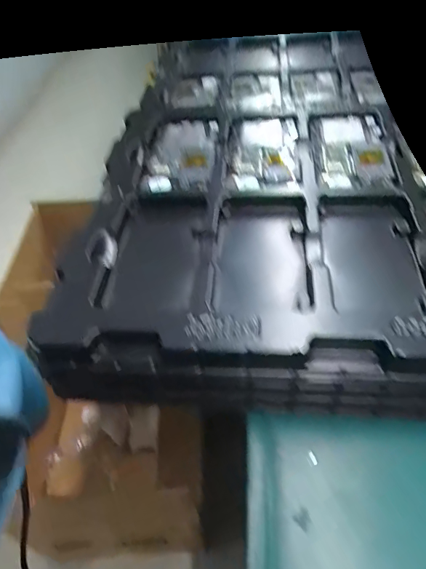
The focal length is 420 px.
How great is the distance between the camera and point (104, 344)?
277 mm

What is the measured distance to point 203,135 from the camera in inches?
16.37

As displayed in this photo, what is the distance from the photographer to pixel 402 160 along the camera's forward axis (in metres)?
0.371

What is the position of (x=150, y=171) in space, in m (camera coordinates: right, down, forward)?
(-0.057, -0.103, 0.389)

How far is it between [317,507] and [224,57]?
0.583 m

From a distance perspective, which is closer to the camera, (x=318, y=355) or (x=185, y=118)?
(x=318, y=355)

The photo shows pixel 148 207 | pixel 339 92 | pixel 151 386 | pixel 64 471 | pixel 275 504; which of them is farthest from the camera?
pixel 64 471

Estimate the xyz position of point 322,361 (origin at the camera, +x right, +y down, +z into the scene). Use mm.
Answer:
(69, 48, 268)

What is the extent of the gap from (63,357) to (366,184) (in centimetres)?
27.3

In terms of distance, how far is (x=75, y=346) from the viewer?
271mm

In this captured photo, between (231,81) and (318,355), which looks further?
(231,81)

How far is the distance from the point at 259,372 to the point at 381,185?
7.69 inches

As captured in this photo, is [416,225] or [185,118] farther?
[185,118]

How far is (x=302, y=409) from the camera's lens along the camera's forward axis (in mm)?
294

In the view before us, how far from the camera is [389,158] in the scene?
1.227 feet

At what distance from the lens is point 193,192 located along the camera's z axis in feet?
1.201

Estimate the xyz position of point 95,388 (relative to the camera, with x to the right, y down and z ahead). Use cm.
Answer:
(-8.2, 7.3, 29.7)

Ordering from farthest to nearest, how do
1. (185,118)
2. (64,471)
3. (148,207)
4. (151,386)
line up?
(64,471) > (185,118) > (148,207) > (151,386)

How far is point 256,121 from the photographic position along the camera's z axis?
42.7cm

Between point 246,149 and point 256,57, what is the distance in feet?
0.960

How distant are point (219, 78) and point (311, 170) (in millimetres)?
248

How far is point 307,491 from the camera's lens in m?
0.266

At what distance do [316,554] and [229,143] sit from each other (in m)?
0.337
